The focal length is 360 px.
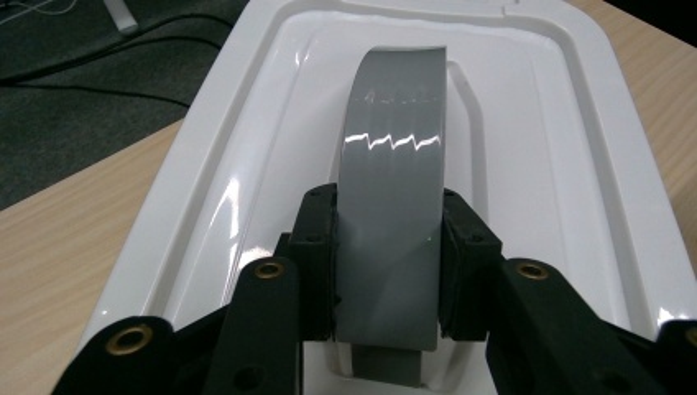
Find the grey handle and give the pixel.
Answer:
(395, 165)

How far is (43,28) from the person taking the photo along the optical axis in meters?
1.35

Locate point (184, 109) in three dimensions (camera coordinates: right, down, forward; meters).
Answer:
(-0.535, -0.289, 1.162)

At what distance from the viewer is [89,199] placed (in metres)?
0.27

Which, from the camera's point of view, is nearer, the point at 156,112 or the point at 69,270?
the point at 69,270

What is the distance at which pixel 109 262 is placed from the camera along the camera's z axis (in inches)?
9.64

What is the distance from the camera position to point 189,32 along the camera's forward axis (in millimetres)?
1355

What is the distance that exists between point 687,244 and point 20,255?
471 millimetres

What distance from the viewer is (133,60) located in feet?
4.19

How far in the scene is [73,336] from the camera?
0.22 meters

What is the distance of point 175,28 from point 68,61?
38.5cm

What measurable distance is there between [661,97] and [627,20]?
114 mm

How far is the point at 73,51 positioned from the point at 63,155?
48.3 cm

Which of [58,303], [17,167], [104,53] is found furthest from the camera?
[104,53]

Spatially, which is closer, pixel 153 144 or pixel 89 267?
pixel 89 267

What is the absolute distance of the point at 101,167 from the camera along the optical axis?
286mm

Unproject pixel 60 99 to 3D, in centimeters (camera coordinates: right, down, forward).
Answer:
(-96.1, -32.7, 117.8)

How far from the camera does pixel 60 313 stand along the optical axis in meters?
0.23
